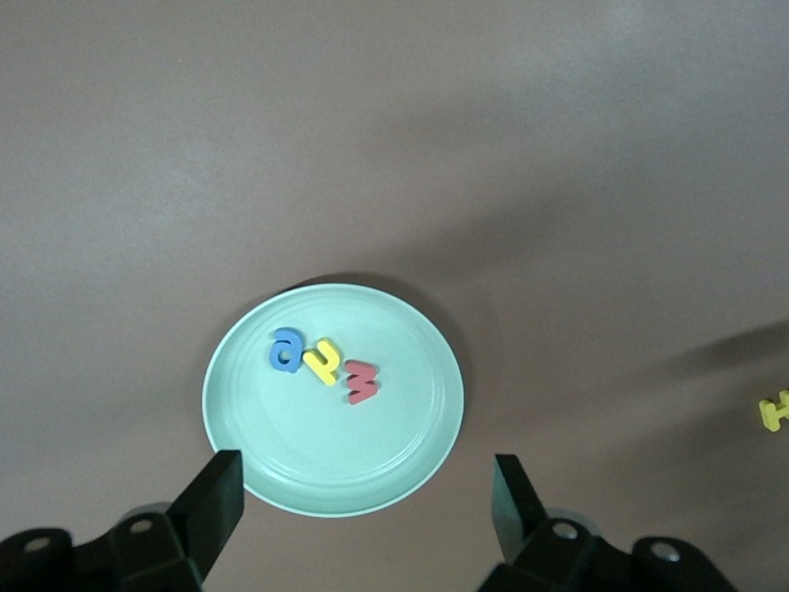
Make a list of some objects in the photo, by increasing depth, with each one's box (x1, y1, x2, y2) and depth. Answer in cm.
yellow letter: [303, 338, 340, 386], 37.0 cm
blue letter: [269, 328, 303, 374], 37.2 cm
red letter: [345, 360, 378, 405], 38.0 cm
turquoise plate: [203, 284, 464, 517], 39.8 cm

